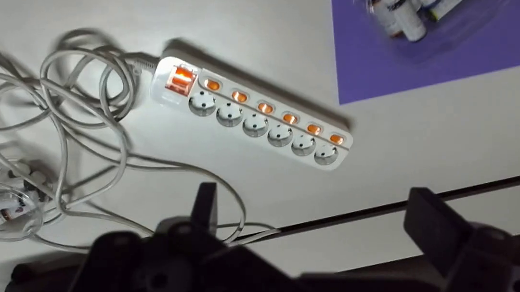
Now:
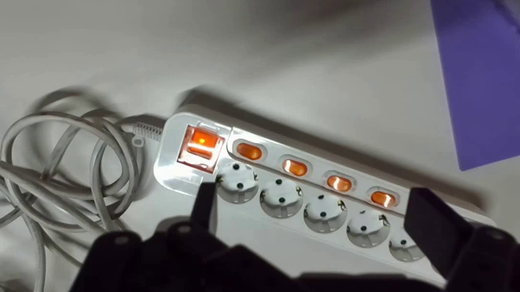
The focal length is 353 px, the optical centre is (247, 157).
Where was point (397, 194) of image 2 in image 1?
[299, 116]
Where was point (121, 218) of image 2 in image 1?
[121, 122]
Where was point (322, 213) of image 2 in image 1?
[254, 125]
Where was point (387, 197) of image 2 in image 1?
[292, 117]
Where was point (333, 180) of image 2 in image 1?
[262, 105]
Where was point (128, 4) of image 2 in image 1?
out of view
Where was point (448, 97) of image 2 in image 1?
[336, 58]
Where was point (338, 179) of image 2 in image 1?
[265, 105]
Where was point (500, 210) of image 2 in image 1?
[359, 130]
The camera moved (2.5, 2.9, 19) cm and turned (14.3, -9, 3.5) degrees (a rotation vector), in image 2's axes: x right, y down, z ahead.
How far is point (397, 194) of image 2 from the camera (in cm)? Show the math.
Same point in image 1: (299, 116)
Lens distortion: small
With the camera's turn undone = (299, 116) rotated by (-14.3, 9, -3.5) degrees = (358, 200)
Disparity in x = 358 − 397 = -39 px
Pixels from centre = 358 − 247 = 111 px
Depth = (focal length × move right − pixels from centre × move ahead) / disparity = (353 × 2.5 − 111 × 19) / (-39) = (882.5 − 2109) / (-39) = -1226.5 / (-39) = 31.4 cm
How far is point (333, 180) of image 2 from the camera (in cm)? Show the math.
Same point in image 1: (262, 105)
Lens distortion: small
With the camera's turn undone = (262, 105) rotated by (-14.3, 9, -3.5) degrees = (318, 191)
Disparity in x = 318 − 333 = -15 px
Pixels from centre = 318 − 247 = 71 px
Depth = (focal length × move right − pixels from centre × move ahead) / disparity = (353 × 2.5 − 71 × 19) / (-15) = (882.5 − 1349) / (-15) = -466.5 / (-15) = 31.1 cm
